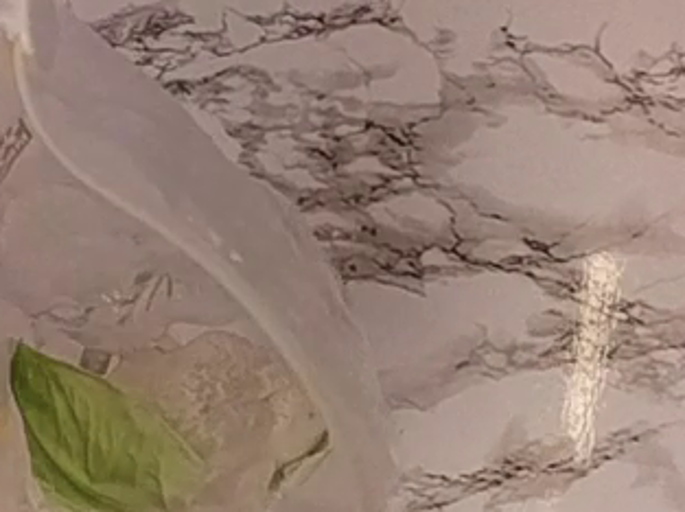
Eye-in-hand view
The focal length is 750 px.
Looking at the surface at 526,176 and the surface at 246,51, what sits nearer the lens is the surface at 526,176.
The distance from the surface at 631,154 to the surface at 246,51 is 23.8cm.
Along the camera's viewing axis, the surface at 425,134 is 39.8cm out.
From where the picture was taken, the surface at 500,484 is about 34.1cm away.
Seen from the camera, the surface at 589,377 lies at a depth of 33.9cm.
